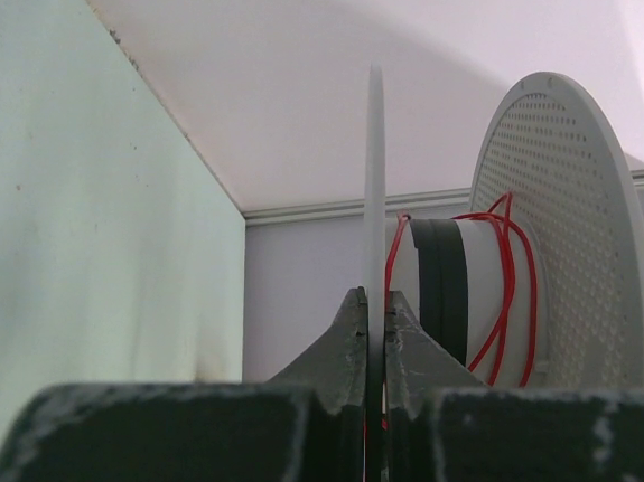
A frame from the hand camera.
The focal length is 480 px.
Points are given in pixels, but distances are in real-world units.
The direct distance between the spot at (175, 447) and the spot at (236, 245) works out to 966 mm.
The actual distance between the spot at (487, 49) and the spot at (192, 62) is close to 407 mm.
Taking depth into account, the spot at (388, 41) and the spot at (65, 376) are 533 mm apart.
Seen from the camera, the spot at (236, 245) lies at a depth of 987 mm.
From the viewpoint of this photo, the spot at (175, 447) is 33 mm away.
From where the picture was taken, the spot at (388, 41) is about 641 mm away.
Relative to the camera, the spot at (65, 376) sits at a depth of 461 mm.
